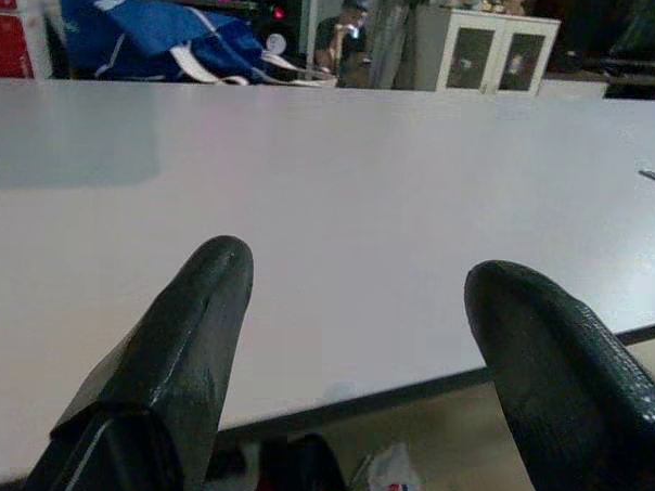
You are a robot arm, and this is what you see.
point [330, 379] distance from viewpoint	21cm.
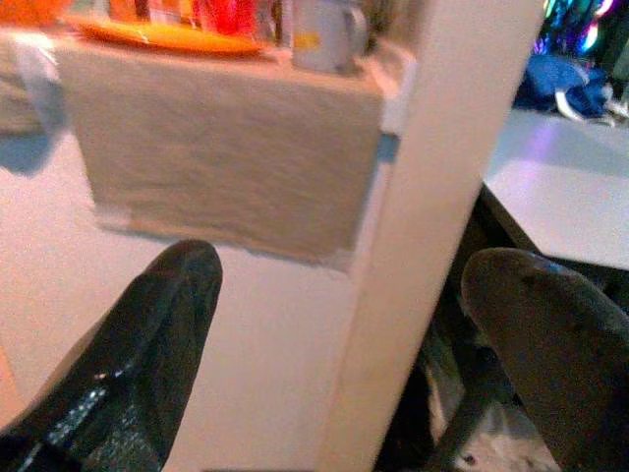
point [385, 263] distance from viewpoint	51cm.
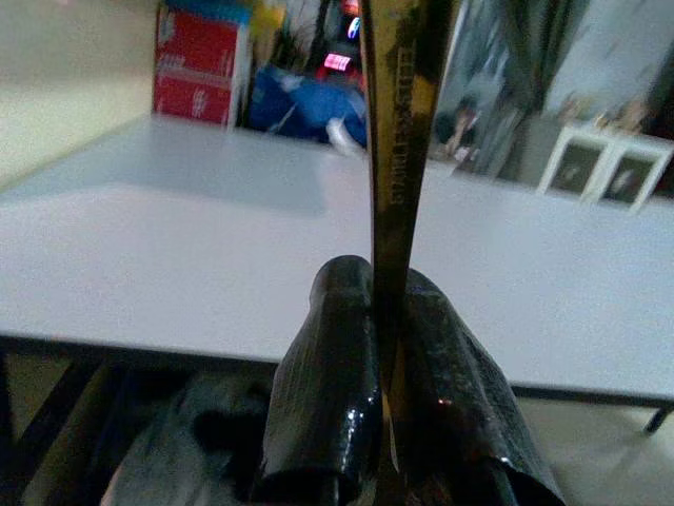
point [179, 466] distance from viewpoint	67cm.
